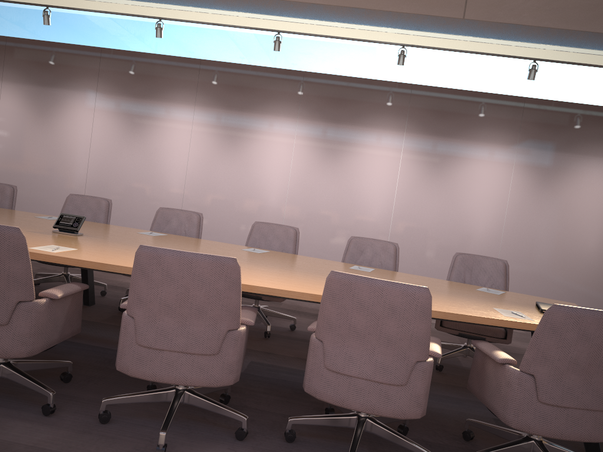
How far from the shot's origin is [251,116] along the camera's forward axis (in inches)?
302

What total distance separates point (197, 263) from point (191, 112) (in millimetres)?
5884

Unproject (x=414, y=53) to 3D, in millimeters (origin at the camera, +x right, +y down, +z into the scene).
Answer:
(1661, -2546, 7694)

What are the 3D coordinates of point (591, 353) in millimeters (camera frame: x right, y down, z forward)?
(1316, 578, 2369)

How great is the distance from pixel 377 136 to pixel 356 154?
15.3 inches

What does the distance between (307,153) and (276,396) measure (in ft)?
15.9

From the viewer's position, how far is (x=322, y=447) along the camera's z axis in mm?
2690

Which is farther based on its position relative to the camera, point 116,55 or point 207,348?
point 116,55

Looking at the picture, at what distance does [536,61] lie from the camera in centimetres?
750

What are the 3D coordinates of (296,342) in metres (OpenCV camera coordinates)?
(-0.04, 1.01, 4.51)

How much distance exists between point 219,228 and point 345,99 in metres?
2.65

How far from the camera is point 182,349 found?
7.87 ft

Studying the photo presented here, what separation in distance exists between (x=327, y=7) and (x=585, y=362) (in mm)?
2579

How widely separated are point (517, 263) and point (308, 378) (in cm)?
568

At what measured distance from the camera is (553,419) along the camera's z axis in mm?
2406

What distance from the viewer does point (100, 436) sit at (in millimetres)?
2488

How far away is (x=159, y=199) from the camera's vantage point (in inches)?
311

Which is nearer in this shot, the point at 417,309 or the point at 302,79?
the point at 417,309

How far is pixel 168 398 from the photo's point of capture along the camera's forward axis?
269 centimetres

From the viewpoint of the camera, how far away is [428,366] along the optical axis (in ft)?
7.91

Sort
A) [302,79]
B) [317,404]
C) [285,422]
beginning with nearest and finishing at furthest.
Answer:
[285,422], [317,404], [302,79]

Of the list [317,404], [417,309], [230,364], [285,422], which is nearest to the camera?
[417,309]

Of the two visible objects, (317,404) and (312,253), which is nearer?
(317,404)
